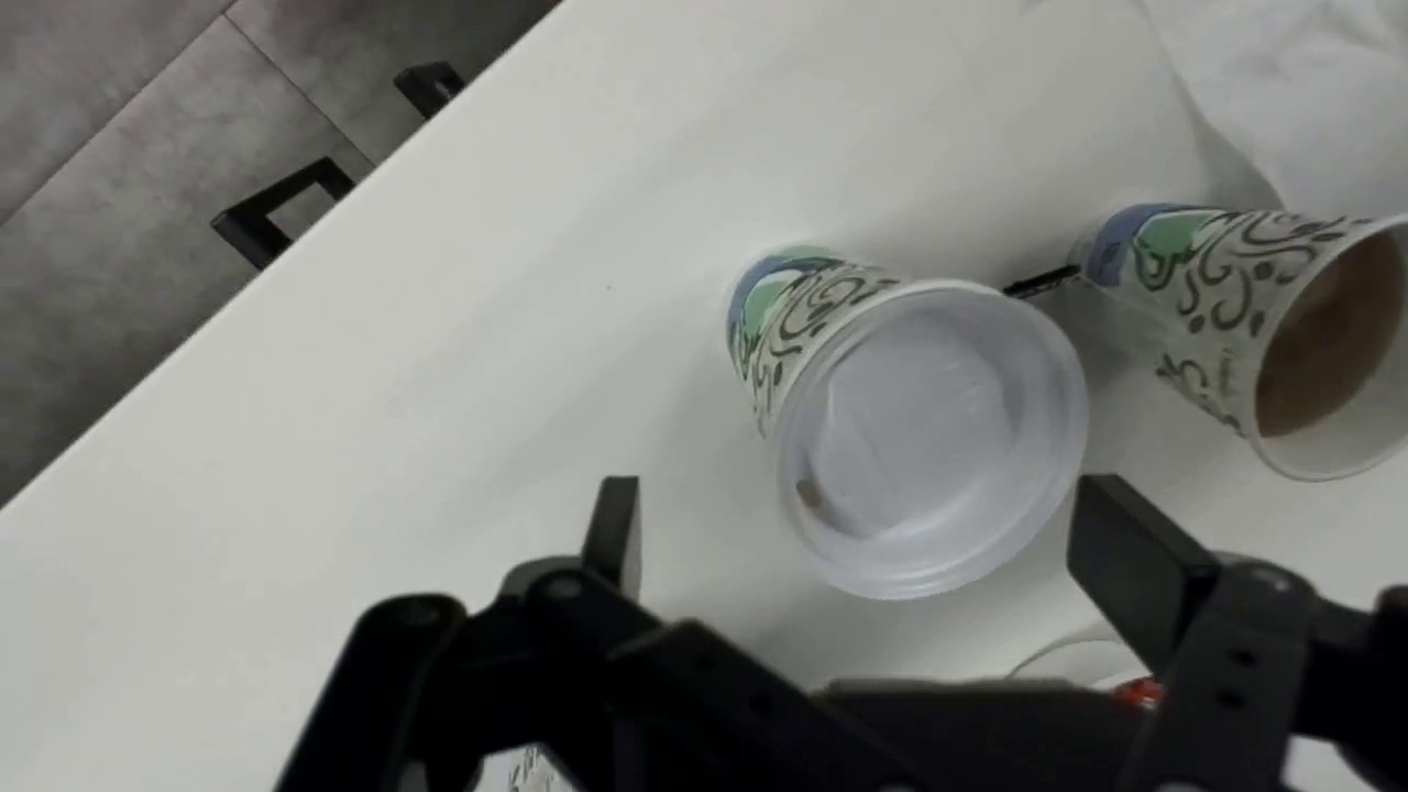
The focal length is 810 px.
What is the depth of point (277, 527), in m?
0.320
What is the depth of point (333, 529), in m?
0.325
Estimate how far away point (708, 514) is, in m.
0.359
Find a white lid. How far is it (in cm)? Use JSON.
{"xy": [931, 421], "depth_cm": 22.7}
